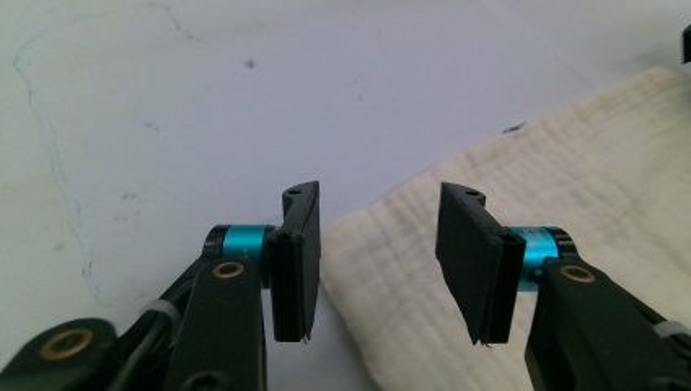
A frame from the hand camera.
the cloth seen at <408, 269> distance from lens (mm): 136
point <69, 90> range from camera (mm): 153
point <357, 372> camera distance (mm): 114
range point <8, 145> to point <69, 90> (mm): 34
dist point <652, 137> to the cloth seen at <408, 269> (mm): 185
